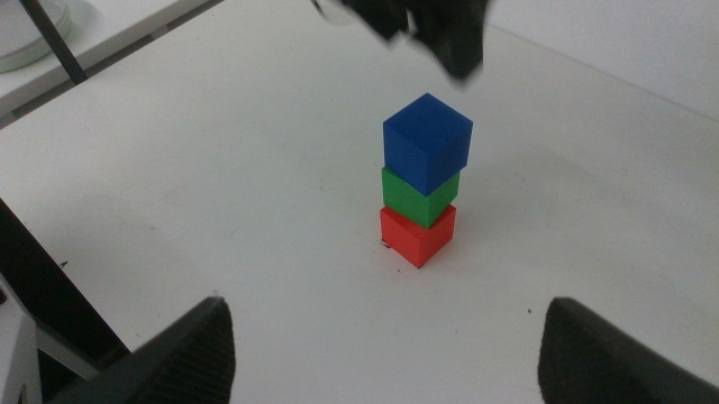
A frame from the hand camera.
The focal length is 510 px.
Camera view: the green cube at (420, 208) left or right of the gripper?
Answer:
Right.
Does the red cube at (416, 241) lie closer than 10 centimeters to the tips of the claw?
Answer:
No.
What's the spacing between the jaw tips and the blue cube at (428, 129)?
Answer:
11.0 inches.
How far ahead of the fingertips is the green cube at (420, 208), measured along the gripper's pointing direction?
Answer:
11.5 inches.
